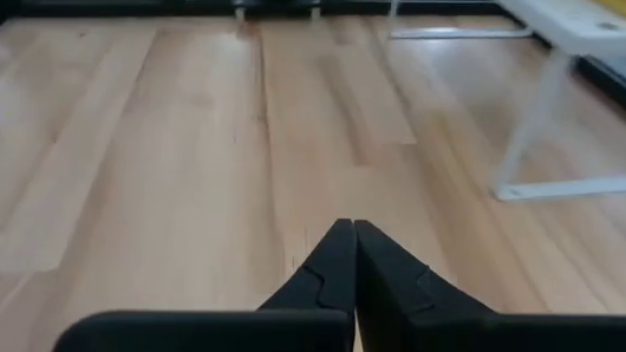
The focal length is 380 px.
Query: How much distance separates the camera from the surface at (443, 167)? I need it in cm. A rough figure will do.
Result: 33 cm
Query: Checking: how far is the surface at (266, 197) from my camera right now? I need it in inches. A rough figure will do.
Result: 12 in
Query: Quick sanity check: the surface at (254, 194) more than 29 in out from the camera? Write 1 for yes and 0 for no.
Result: 0
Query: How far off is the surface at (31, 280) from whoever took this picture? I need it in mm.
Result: 239 mm
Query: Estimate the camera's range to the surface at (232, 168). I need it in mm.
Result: 318 mm
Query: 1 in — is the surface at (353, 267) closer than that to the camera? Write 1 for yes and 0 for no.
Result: 0
